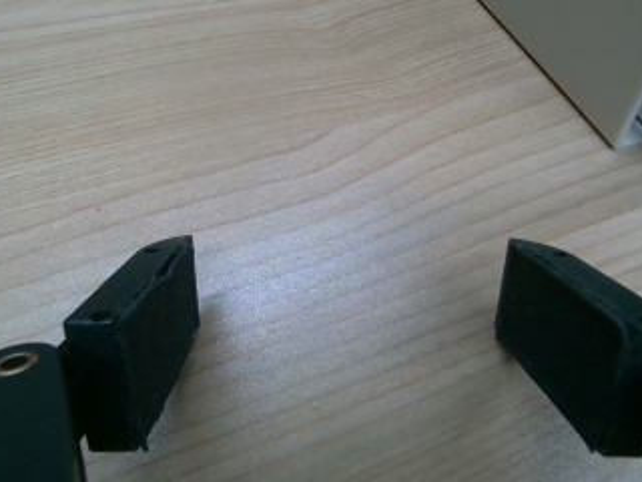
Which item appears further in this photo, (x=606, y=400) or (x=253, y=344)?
(x=253, y=344)

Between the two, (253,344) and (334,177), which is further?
(334,177)

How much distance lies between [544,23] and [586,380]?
122 mm

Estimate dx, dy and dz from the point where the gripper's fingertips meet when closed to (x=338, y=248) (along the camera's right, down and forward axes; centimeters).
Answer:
(-0.1, -0.6, 0.2)

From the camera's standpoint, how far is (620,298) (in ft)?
0.222

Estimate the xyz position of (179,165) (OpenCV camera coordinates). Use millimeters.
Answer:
(-42, -22, 127)

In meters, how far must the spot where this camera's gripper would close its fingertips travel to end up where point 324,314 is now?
0.013

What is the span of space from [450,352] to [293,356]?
1.45 inches

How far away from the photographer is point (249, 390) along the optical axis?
9.7 cm

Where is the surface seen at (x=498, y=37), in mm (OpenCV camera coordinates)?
(64, -74, 159)

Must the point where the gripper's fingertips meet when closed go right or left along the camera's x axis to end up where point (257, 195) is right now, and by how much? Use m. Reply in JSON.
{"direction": "left", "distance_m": 0.023}

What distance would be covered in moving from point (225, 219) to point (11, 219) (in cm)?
5.9

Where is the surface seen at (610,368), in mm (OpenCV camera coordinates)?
(42, 18, 64)

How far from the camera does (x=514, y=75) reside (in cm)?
15.0

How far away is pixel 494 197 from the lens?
125 mm

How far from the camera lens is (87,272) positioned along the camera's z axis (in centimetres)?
10.9

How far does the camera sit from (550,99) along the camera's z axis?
0.145 meters

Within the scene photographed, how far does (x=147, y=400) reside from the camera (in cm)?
6.8

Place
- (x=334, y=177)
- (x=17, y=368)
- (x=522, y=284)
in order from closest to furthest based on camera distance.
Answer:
(x=17, y=368), (x=522, y=284), (x=334, y=177)

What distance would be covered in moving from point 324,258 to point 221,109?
61mm

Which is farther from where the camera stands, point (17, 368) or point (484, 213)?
point (484, 213)

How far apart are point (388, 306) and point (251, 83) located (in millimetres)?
87

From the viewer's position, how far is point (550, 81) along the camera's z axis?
149 millimetres

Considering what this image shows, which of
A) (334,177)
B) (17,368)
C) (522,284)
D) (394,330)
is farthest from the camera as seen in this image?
(334,177)

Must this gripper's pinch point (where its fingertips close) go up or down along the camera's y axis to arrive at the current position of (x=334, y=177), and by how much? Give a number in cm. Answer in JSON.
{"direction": "up", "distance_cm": 2.6}

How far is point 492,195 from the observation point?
126 mm

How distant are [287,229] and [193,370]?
0.140 ft
